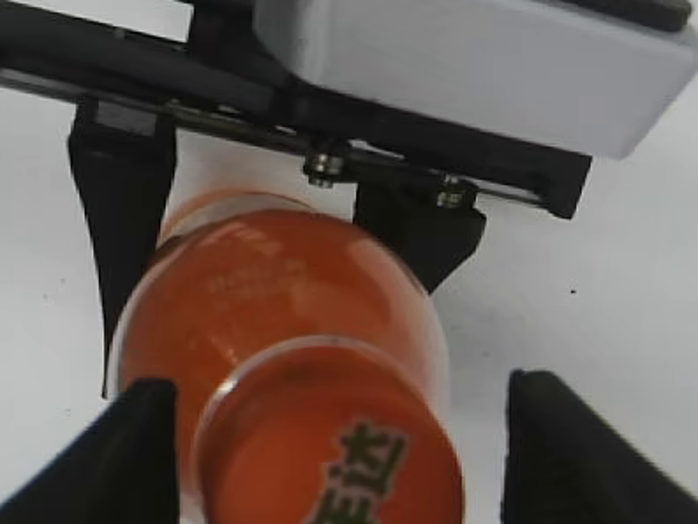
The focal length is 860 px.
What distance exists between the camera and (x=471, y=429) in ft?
1.16

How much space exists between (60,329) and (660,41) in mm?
252

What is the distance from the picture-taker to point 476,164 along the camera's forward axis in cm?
21.7

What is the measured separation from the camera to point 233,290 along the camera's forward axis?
0.454ft

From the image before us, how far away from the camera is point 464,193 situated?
219 millimetres

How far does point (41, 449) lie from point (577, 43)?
10.49 inches

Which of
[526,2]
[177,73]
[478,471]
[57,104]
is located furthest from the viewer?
[478,471]

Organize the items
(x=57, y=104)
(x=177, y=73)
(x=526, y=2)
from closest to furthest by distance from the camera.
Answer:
(x=526, y=2) → (x=177, y=73) → (x=57, y=104)

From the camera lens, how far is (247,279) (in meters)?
0.14

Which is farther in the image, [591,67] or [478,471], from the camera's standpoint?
[478,471]

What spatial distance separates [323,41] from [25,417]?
247 millimetres

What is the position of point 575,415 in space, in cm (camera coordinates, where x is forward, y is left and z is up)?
(10.3, -2.7, -1.8)

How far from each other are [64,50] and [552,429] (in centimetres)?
14.1

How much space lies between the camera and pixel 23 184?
31.6 centimetres

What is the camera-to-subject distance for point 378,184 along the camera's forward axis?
8.54 inches

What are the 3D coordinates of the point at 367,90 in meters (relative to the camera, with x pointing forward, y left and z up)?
(0.129, -0.003, 0.026)

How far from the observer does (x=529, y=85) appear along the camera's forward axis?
5.16 inches

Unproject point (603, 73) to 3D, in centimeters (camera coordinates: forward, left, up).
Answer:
(13.2, -3.9, 2.9)

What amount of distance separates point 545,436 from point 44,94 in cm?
14.8

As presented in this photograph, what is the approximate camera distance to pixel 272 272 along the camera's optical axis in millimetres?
141

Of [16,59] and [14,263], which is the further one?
[14,263]

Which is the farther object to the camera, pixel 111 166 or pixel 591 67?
pixel 111 166

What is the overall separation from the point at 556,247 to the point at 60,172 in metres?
0.20
